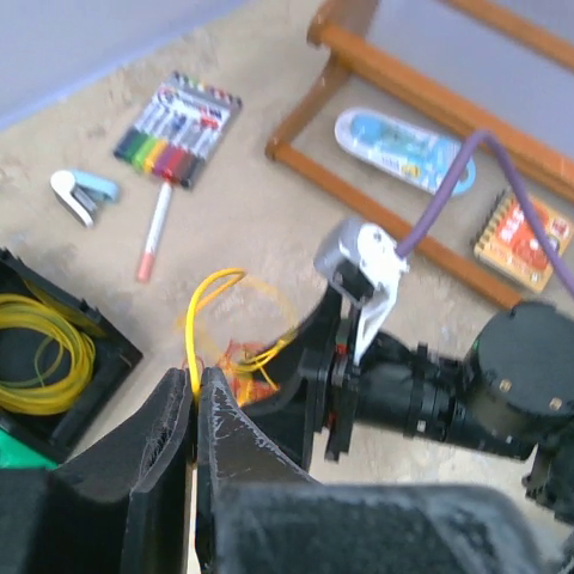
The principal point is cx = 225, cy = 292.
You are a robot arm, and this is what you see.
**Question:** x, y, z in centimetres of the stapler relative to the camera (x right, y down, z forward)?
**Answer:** (-15.2, -11.0, 55.9)

